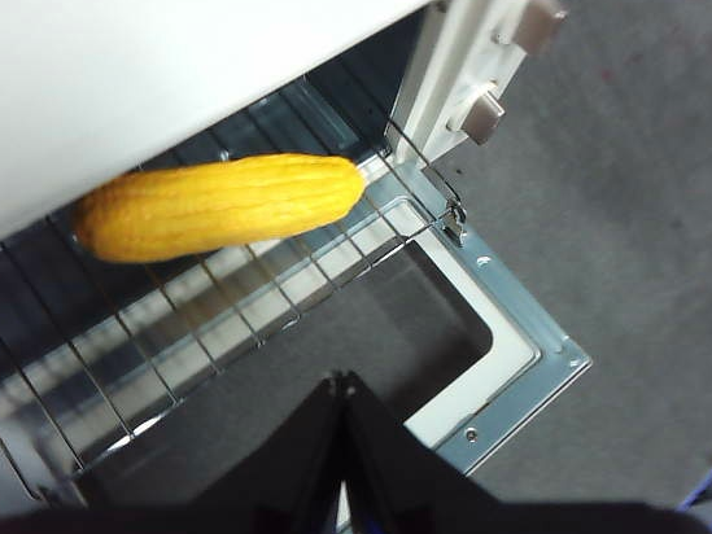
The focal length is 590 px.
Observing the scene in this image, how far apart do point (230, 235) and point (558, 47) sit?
1.132 feet

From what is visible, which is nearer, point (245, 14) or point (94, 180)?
point (94, 180)

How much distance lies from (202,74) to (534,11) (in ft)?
0.54

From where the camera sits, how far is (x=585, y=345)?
393 millimetres

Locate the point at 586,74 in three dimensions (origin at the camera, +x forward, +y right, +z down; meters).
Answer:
(0.476, 0.183, -0.153)

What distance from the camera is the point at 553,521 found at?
5.5 centimetres

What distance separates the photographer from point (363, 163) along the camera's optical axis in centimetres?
36.0

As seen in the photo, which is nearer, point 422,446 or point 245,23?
point 422,446

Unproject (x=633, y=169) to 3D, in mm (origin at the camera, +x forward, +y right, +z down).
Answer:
(451, 208, -74)

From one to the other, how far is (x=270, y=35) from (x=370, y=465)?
15.6cm

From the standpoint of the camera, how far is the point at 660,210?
1.449 ft

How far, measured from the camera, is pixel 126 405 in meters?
0.33

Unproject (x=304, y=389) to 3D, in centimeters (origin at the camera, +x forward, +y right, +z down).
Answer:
(34.9, -3.1, 7.3)

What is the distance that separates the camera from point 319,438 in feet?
0.32

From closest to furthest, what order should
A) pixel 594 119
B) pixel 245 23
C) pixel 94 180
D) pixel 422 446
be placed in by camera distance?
pixel 422 446 → pixel 94 180 → pixel 245 23 → pixel 594 119

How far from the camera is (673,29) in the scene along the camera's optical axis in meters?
0.51

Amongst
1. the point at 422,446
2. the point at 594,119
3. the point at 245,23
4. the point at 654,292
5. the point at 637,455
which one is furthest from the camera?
the point at 594,119

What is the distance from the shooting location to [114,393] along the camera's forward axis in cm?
33.0

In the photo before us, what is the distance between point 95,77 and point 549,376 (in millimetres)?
277

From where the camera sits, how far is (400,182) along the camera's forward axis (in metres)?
0.37

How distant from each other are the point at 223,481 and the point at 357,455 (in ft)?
0.08

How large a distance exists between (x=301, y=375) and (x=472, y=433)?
10.4cm
